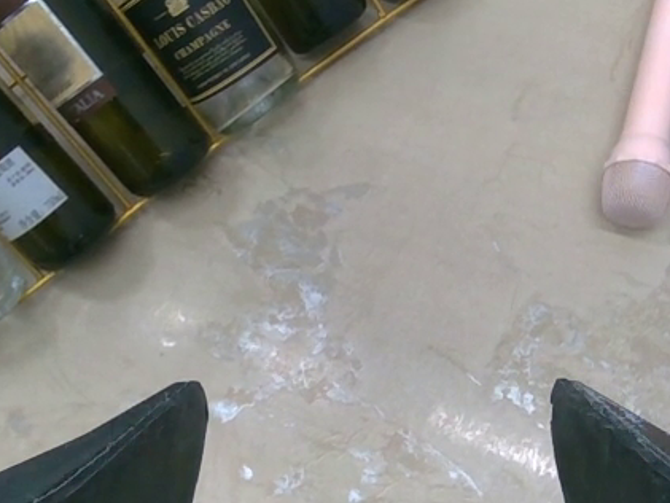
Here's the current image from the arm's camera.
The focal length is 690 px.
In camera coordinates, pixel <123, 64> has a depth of 49.2 cm.
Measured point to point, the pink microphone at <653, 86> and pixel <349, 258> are 24.8 cm apart.
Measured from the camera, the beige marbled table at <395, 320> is 49.0 cm away.
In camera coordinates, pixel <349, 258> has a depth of 51.5 cm.
